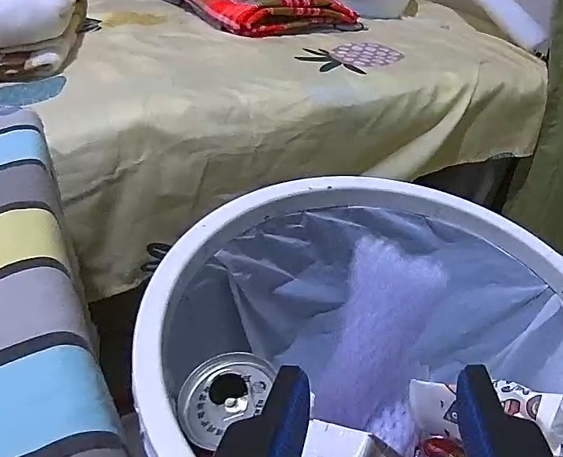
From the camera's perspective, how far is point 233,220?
0.26m

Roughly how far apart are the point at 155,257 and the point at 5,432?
0.42m

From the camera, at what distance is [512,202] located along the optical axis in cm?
94.4

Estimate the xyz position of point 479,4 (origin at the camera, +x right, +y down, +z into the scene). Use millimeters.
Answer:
(410, -503, 927)

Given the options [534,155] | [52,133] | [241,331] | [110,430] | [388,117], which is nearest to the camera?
[110,430]

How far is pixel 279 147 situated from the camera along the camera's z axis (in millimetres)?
584

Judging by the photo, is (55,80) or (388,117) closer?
(55,80)

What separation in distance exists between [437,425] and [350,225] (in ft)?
0.44

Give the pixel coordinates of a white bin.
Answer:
(140,331)

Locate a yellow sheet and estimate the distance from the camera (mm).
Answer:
(251, 110), 563 mm

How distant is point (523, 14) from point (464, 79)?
0.30 metres

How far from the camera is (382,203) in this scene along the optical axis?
30.0cm

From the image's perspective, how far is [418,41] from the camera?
33.31 inches

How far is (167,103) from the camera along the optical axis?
21.11 inches

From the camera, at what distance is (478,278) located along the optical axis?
28.9cm

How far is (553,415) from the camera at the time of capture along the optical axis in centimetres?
18.8

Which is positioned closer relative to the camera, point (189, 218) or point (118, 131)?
point (118, 131)

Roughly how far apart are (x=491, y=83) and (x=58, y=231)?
0.72 meters

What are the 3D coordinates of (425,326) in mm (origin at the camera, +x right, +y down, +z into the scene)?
(93, 64, 304)

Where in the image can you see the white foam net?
[385, 324]
